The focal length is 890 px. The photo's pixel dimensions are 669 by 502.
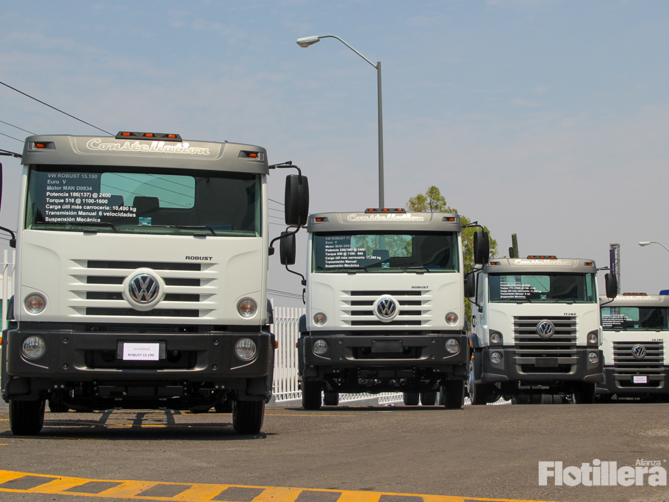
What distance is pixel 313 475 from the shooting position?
21.9 feet

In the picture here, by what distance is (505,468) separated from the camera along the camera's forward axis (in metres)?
7.03

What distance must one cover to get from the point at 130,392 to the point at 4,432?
206cm

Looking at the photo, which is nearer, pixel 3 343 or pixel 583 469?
pixel 583 469

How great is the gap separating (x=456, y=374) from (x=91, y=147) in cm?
706

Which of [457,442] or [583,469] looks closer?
[583,469]

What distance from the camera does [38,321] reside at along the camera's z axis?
842 cm

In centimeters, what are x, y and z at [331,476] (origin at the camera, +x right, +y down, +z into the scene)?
(-3, 168, 668)

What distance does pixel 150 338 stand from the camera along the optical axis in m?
8.47

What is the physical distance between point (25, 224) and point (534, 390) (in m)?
12.0

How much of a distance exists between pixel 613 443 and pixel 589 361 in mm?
8531

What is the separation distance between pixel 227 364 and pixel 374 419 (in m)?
4.13

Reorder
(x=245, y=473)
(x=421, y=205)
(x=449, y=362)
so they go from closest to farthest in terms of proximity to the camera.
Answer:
(x=245, y=473), (x=449, y=362), (x=421, y=205)

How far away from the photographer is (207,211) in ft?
28.8

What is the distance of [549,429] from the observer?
10.4 m

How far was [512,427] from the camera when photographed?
35.2 feet

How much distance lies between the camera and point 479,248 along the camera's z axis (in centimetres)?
1372

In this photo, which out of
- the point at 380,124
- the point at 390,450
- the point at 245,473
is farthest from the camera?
the point at 380,124

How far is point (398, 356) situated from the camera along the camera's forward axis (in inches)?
531

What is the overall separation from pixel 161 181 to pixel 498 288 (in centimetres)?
996

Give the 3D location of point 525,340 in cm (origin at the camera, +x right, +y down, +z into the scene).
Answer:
(367, 172, 1715)

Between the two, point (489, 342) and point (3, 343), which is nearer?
point (3, 343)

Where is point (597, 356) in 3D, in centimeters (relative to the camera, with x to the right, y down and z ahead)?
(501, 200, 1709)
